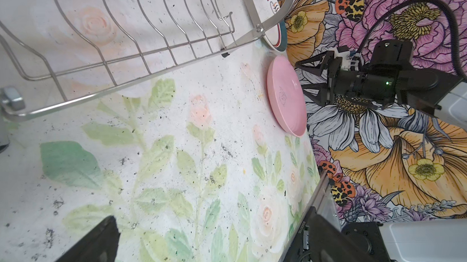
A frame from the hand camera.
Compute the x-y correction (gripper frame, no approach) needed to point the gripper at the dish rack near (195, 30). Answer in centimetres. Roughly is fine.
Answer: Left 3 cm, up 6 cm
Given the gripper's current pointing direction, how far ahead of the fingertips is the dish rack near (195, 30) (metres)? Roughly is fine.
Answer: 0.27 m
